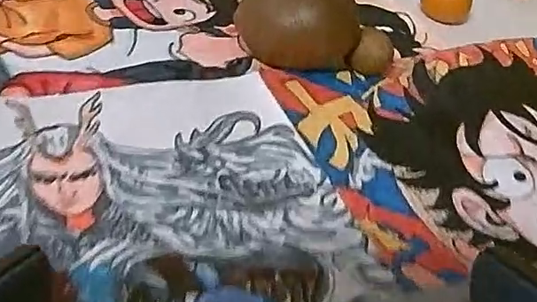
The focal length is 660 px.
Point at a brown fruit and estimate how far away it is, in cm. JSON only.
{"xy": [297, 19], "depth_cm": 34.3}
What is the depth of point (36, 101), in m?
0.301
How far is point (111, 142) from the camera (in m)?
0.287
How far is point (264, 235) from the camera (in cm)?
25.8
